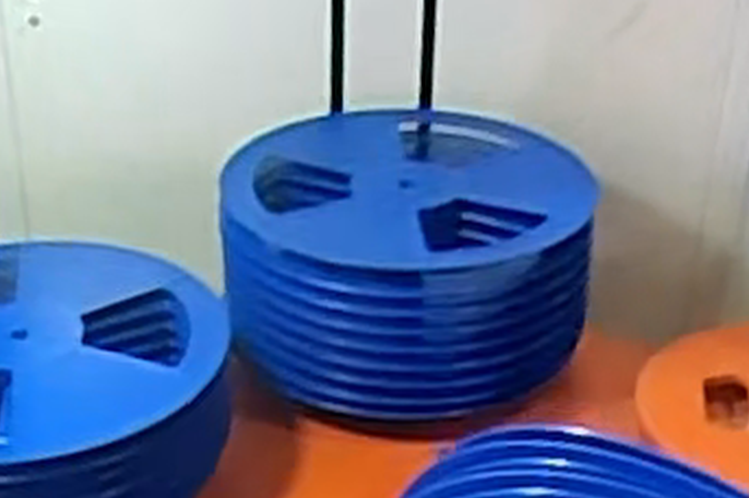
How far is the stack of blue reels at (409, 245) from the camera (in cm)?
126.7
